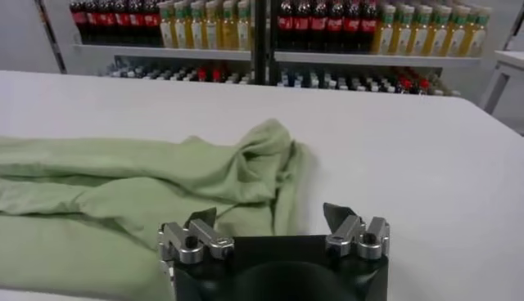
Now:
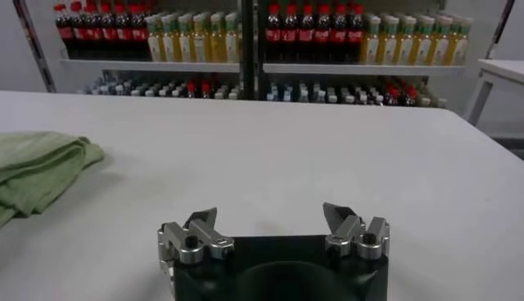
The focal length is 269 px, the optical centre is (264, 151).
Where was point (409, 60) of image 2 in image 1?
[423, 51]
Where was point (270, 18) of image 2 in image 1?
[283, 5]
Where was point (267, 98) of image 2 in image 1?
[277, 86]
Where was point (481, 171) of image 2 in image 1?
[494, 159]
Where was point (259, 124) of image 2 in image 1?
[272, 109]
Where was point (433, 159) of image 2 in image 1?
[446, 146]
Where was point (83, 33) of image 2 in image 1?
[96, 18]
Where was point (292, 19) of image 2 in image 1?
[305, 6]
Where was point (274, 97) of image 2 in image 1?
[284, 86]
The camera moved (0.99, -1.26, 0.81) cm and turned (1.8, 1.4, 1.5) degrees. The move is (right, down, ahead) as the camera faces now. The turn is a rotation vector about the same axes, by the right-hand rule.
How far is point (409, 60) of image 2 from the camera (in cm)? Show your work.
Match in image 1: (423, 51)
Lens distortion: small
Corrected for the turn = (423, 51) rotated by (-1.8, -1.4, -1.5) degrees = (410, 58)
Shift in y = 58 - 60 = -2 px, too small to triangulate
Depth by eye ~ 117.3 cm
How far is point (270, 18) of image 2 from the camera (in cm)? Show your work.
Match in image 1: (283, 5)
Lens distortion: small
Corrected for the turn = (283, 5) rotated by (-1.8, -1.4, -1.5) degrees = (272, 16)
Shift in x = 272 - 270 = 2 px, too small to triangulate
Depth by eye ~ 114.6 cm
